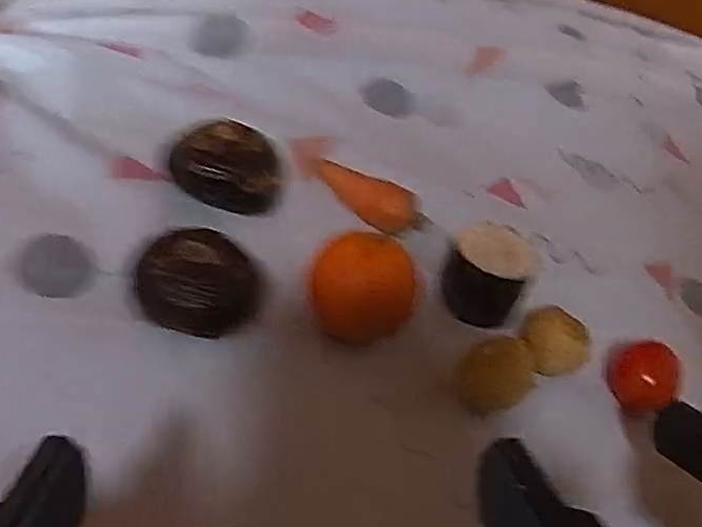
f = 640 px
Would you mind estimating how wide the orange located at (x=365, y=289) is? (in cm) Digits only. 3.7
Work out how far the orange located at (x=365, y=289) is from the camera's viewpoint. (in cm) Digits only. 20.7
